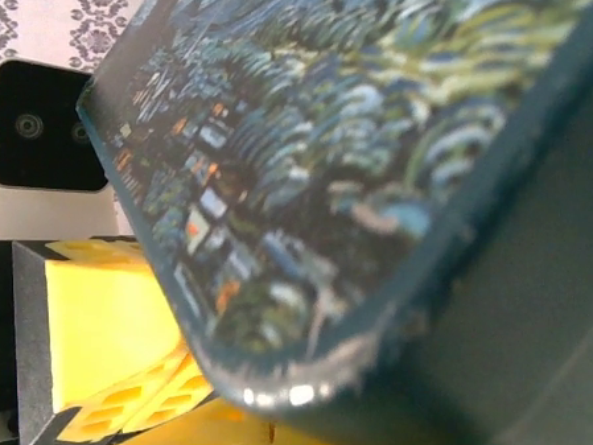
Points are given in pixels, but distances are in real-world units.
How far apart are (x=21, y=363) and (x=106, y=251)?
0.121ft

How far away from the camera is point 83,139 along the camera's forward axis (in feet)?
0.583

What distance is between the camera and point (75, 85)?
173 mm

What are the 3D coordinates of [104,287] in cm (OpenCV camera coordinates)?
(-4.3, 1.5, 11.6)

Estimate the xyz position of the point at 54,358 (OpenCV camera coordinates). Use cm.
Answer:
(-5.4, 3.1, 11.4)

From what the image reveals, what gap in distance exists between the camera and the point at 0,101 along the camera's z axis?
0.520ft

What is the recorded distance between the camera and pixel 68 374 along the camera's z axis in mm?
113

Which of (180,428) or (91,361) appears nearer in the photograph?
(180,428)

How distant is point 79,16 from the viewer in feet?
2.152

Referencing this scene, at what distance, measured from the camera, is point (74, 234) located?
0.185m

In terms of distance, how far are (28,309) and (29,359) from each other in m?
0.013

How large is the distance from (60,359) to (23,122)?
8.9cm

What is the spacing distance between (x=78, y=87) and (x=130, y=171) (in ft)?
0.280

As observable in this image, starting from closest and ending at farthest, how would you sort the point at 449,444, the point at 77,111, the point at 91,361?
the point at 449,444
the point at 91,361
the point at 77,111

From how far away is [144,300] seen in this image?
114mm

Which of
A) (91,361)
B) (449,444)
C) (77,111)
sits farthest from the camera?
(77,111)

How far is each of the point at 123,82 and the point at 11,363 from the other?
0.303 feet

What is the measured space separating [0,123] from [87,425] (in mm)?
98

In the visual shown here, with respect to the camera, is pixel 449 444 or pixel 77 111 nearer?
pixel 449 444

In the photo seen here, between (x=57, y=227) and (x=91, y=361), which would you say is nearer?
(x=91, y=361)

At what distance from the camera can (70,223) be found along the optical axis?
183 mm

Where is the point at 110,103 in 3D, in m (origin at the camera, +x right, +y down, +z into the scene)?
(-0.051, -0.033, 0.140)

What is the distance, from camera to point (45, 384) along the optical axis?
11.7 cm
